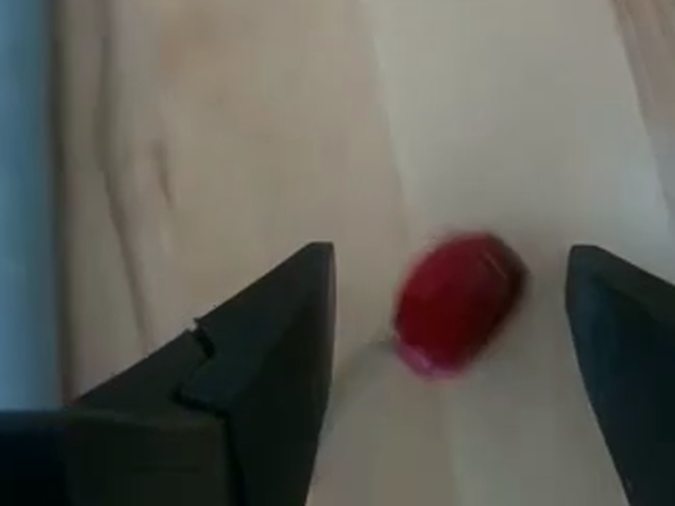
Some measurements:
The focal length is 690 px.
After spinning the image half a turn, is the berry on the left-hand side?
yes
Turning the image 90 degrees counterclockwise, in which half would the berry land, bottom or top?
top
